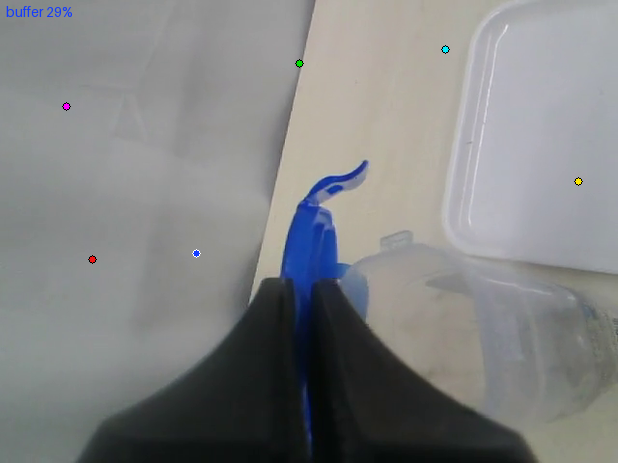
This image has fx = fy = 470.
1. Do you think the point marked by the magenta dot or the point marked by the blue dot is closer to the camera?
The nearer one is the point marked by the magenta dot.
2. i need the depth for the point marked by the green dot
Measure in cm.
Roughly 57.7 cm from the viewpoint.
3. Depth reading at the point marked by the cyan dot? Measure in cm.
Close to 40.7 cm.
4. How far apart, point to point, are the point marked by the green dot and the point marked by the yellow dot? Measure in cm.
Close to 36.5 cm.
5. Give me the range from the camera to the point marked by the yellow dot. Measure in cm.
About 30.3 cm.
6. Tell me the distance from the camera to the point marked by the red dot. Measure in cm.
Its depth is about 45.7 cm.
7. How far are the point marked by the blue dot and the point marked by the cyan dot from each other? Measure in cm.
Roughly 32.3 cm.
